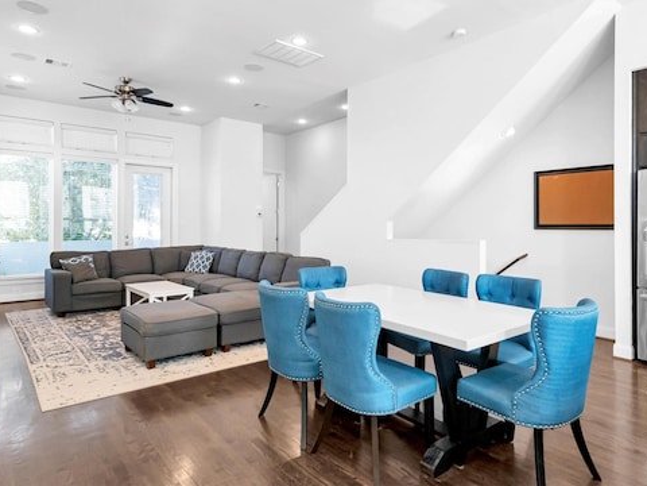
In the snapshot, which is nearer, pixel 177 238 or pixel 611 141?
pixel 611 141

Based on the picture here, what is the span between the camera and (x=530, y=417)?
1.91 metres

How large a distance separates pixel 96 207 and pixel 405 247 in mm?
5738

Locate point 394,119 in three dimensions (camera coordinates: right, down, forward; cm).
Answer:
(93, -160, 579)

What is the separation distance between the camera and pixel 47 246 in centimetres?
780

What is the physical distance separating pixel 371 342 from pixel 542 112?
14.6 ft

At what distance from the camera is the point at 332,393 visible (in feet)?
7.44

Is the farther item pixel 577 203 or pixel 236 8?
pixel 577 203

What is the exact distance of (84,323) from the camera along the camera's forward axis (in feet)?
19.1

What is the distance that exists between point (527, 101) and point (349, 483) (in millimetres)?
4352

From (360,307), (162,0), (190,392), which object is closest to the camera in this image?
(360,307)

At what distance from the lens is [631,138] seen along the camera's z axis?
3943mm

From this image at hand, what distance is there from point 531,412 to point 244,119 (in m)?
7.74

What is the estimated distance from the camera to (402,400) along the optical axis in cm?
212

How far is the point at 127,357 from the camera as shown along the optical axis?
430cm

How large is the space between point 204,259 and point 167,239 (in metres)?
1.63

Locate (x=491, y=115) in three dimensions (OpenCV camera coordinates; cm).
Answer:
(182, -138, 475)

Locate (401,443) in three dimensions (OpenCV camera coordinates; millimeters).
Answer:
(448, 1149, 2556)

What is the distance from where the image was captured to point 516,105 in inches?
189

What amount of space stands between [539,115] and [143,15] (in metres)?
4.43

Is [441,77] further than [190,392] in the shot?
Yes

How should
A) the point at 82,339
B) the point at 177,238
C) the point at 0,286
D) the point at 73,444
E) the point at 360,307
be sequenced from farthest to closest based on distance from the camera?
the point at 177,238 > the point at 0,286 > the point at 82,339 > the point at 73,444 > the point at 360,307

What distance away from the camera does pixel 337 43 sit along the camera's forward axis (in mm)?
4914
